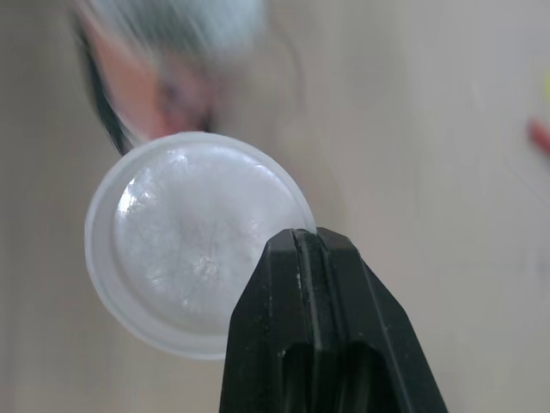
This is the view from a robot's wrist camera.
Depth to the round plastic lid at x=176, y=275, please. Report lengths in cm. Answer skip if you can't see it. 11.6
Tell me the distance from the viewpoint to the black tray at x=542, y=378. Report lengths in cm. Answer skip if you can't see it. skip
